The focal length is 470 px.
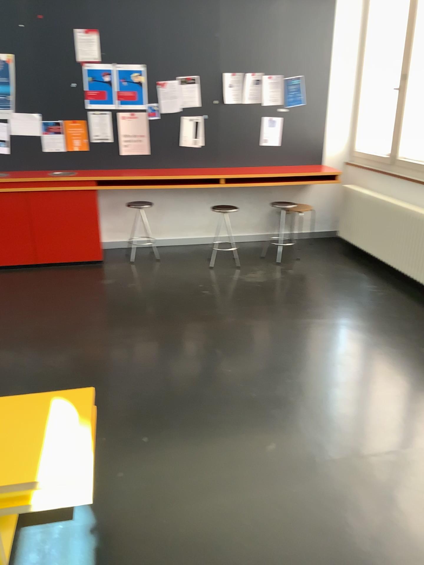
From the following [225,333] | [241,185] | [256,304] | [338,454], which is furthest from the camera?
[241,185]

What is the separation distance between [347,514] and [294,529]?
240 millimetres

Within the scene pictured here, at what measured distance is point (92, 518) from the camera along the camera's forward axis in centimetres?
189

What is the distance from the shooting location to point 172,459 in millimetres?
2201

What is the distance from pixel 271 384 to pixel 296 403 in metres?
0.23

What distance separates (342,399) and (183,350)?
3.56 feet

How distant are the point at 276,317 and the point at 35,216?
2592 millimetres

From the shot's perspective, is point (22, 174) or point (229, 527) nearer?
point (229, 527)

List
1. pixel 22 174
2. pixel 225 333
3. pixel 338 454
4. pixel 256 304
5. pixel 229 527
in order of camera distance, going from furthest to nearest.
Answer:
pixel 22 174 > pixel 256 304 > pixel 225 333 > pixel 338 454 > pixel 229 527

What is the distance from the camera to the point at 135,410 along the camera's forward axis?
2547mm

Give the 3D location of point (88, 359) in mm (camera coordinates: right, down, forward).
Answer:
(-797, 542, 3057)

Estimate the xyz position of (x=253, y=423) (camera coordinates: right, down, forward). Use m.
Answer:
(0.22, 0.77, 2.45)

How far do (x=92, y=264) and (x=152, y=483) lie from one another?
310cm

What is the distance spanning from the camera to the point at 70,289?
13.7 feet

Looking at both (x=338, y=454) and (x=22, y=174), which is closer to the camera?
(x=338, y=454)

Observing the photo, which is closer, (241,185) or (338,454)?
(338,454)

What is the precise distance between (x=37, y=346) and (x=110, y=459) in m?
1.29

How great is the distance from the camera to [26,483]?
153cm

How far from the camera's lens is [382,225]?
181 inches

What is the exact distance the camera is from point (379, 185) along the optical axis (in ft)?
15.9

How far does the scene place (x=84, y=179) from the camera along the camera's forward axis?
4594 mm

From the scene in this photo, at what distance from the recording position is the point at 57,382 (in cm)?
280

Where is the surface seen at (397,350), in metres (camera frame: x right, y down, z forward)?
(1.26, 0.50, 3.18)
